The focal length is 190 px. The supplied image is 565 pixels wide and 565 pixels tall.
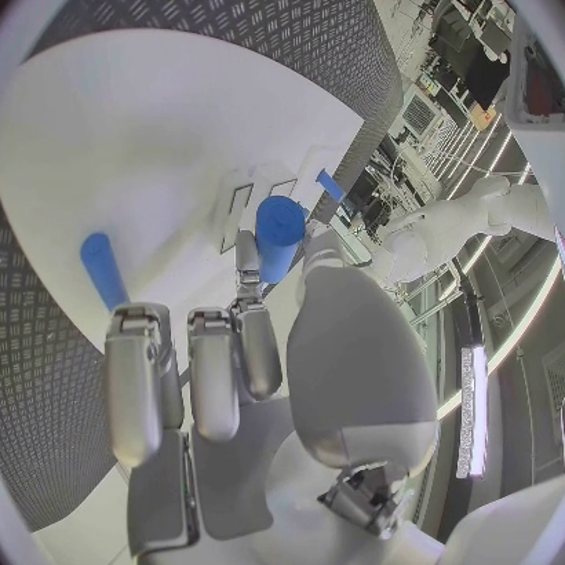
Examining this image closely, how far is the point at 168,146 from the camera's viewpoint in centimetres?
7.1

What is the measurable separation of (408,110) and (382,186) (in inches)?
46.81

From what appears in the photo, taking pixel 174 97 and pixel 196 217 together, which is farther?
pixel 196 217

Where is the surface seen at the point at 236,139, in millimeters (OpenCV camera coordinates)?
(-29, -72, 103)

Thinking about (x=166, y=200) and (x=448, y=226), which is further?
(x=448, y=226)

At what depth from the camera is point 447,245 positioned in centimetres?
29.5

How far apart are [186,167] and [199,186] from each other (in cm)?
1.7

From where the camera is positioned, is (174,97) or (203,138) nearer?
(174,97)

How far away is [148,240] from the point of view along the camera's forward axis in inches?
3.70

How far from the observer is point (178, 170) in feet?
0.277

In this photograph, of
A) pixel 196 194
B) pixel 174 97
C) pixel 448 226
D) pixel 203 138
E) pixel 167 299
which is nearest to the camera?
pixel 174 97

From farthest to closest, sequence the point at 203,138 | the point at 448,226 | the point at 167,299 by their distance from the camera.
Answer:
the point at 448,226 → the point at 167,299 → the point at 203,138

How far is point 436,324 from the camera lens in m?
2.007

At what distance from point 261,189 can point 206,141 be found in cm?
5.8

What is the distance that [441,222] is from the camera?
297mm

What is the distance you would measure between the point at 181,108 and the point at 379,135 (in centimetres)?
56.2

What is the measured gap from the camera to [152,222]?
3.53 inches

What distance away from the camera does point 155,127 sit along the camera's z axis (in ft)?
0.195

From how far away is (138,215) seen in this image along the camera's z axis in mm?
79

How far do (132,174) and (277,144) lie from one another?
11.0 cm

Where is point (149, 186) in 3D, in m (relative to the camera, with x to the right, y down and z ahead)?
(-0.066, -0.039, 0.075)

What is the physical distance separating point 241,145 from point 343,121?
171mm

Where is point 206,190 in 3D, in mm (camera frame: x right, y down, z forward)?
(-50, -48, 111)
